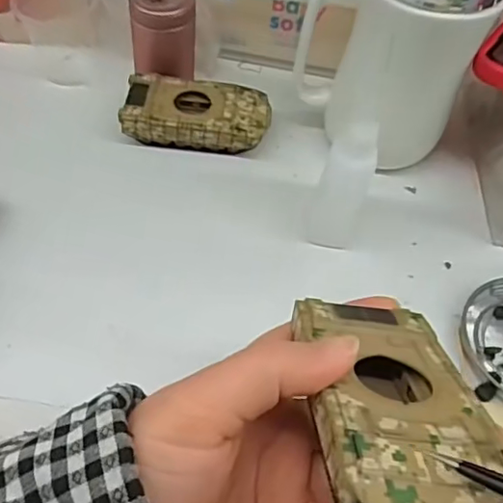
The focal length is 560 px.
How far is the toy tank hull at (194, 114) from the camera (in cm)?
38.5
